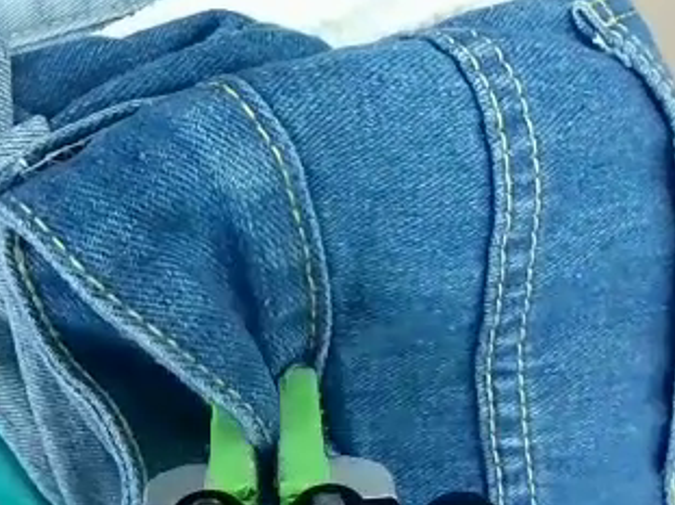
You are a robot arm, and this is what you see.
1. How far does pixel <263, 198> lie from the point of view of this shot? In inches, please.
4.9 inches.
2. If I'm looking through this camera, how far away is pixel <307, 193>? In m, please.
0.128 meters.
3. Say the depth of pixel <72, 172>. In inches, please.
4.2 inches.
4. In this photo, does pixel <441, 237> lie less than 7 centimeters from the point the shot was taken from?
No.
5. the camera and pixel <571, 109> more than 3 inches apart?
Yes.
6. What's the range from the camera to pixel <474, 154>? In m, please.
0.141 meters.
